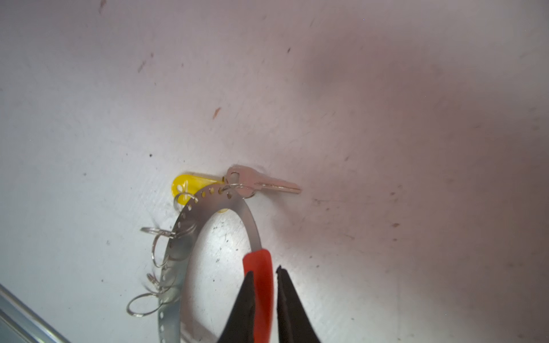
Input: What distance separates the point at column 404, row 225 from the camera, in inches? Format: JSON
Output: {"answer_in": 5.3}
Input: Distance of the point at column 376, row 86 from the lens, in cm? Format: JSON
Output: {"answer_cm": 13.4}
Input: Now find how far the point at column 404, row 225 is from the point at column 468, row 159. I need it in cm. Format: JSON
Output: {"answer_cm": 5.8}
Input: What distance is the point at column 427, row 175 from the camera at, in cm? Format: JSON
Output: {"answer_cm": 13.1}
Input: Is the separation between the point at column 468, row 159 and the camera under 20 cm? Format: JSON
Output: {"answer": true}
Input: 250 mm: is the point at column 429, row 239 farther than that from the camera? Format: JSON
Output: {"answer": false}
